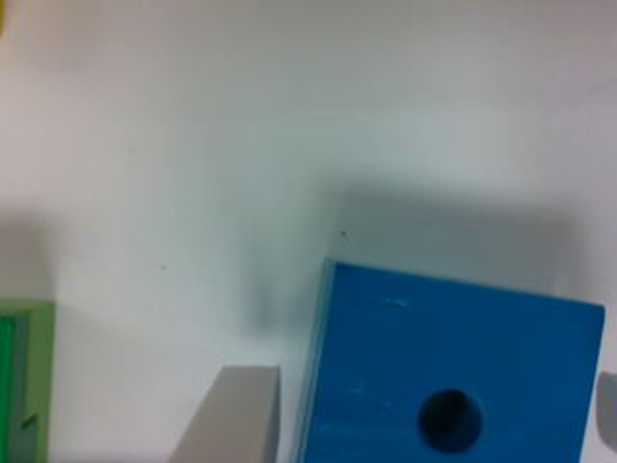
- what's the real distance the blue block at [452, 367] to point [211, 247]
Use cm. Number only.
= 7.5
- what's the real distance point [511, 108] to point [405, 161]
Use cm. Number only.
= 3.6
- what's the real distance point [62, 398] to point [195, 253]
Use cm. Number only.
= 5.5
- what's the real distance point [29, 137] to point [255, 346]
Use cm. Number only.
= 8.7
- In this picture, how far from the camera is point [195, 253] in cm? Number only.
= 17.2
